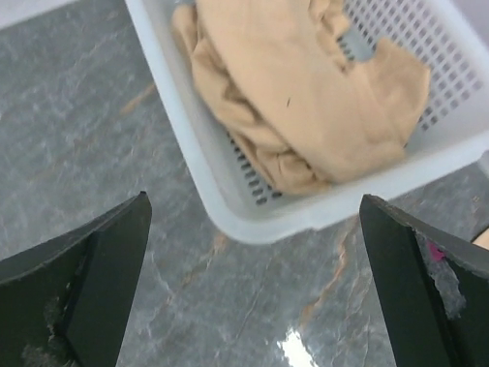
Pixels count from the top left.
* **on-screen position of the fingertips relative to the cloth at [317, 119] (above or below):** below
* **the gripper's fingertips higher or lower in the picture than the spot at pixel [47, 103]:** lower
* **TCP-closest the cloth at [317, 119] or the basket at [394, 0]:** cloth
